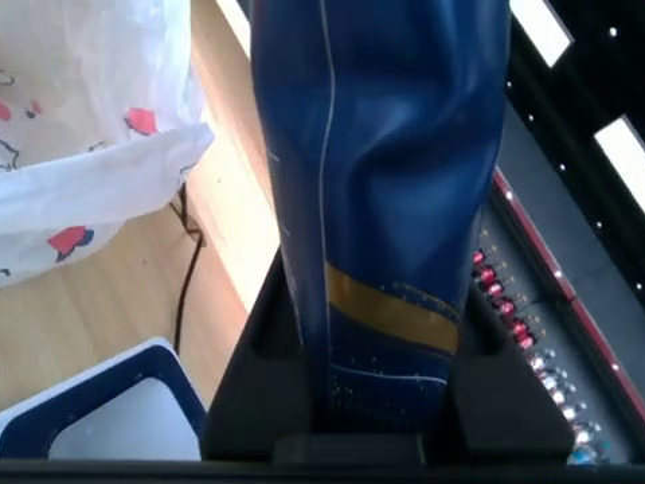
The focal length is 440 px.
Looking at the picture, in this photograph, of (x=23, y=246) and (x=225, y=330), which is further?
(x=225, y=330)

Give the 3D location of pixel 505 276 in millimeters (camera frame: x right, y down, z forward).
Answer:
(706, 132, 1689)

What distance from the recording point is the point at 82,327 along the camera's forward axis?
27.3 cm

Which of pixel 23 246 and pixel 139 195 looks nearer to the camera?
pixel 23 246

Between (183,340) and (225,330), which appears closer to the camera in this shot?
(183,340)

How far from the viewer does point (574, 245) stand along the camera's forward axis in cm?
172.1

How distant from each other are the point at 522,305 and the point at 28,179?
1757 millimetres

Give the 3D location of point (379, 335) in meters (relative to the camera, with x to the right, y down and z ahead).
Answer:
(0.008, 0.013, 0.063)

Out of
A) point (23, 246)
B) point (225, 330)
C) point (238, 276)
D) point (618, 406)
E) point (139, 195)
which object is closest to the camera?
point (23, 246)

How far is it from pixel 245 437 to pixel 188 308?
0.361m

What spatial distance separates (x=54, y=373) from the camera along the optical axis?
23.7 cm

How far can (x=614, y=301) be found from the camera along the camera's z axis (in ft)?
5.521

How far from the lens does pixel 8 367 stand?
0.213m

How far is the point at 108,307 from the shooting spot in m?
0.304

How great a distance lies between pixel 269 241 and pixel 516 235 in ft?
4.755

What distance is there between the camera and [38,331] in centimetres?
24.0

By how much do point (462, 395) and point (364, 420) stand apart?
0.053 feet

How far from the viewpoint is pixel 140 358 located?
0.642 feet

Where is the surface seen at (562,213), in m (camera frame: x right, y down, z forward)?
(0.959, -0.115, 1.749)

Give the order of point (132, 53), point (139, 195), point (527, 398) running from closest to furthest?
point (527, 398) < point (139, 195) < point (132, 53)

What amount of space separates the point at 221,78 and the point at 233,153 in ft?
0.330

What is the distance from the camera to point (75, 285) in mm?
288

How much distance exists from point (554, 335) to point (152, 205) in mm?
1744
